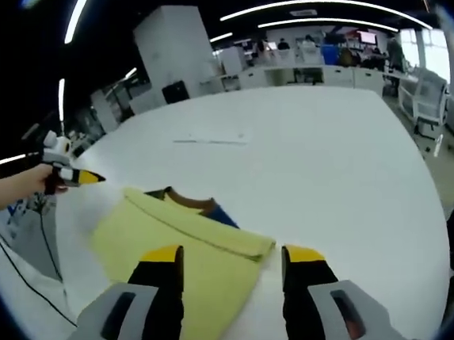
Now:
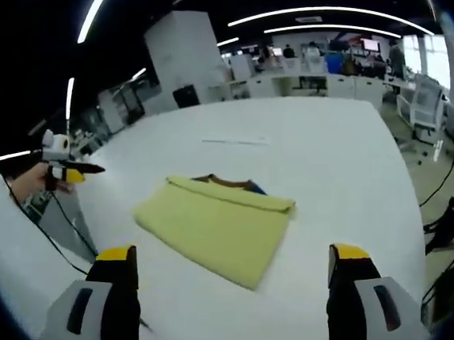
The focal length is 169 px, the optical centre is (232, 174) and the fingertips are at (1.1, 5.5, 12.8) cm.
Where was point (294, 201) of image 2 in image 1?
[272, 241]
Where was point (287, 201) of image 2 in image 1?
[260, 242]
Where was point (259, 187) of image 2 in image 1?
[223, 210]
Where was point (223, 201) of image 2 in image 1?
[174, 230]
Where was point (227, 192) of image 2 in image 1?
[179, 216]
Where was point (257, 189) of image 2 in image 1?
[219, 212]
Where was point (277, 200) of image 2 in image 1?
[245, 237]
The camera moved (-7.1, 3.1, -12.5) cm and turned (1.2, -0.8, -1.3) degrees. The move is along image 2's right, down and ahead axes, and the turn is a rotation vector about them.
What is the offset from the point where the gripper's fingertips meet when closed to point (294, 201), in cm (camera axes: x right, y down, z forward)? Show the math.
Same point in image 1: (272, 241)
Lens distortion: small
Corrected for the turn = (272, 241) rotated by (-1.2, 0.8, 1.3) degrees = (273, 246)
Disparity in y = 246 − 201 = 45 px
Pixels from centre = 246 − 174 = 72 px
Depth = (focal length × move down − pixels from centre × move ahead) / disparity = (169 × 3.1 − 72 × (-12.5)) / 45 = (523.9 − (-900)) / 45 = 1423.9 / 45 = 31.6 cm
Right of the camera ≈ 12.2 cm
Down from the camera ≈ 5.4 cm
Offset = (right, down, depth) − fingertips = (12.2, 5.4, 31.6) − (1.1, 5.5, 12.8) = (11.1, -0.1, 18.8) cm
Between the fingers? no
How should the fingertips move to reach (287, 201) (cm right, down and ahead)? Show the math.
Same point in image 1: (260, 242)
Lens distortion: small
Corrected for the turn = (260, 242) rotated by (-1.2, 0.8, 1.3) degrees = (261, 247)
Disparity in y = 247 − 201 = 46 px
Pixels from centre = 247 − 174 = 73 px
Depth = (focal length × move down − pixels from centre × move ahead) / disparity = (169 × 3.1 − 73 × (-12.5)) / 46 = (523.9 − (-912.5)) / 46 = 1436.4 / 46 = 31.2 cm
Right of the camera ≈ 10.6 cm
Down from the camera ≈ 5.3 cm
Offset = (right, down, depth) − fingertips = (10.6, 5.3, 31.2) − (1.1, 5.5, 12.8) = (9.5, -0.2, 18.4) cm
Between the fingers? no
